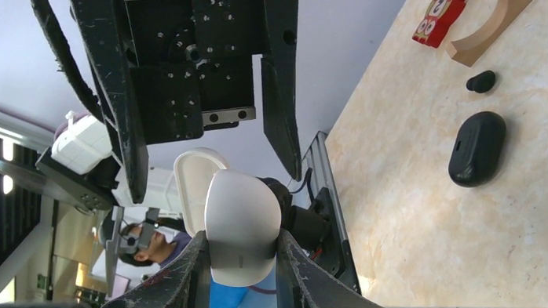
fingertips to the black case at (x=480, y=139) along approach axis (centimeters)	13.0
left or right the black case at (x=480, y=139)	right
